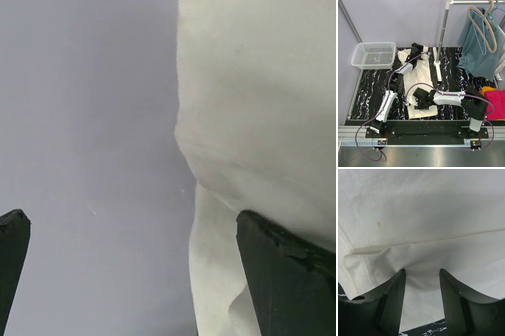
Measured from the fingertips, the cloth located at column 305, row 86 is 8.0 centimetres away.
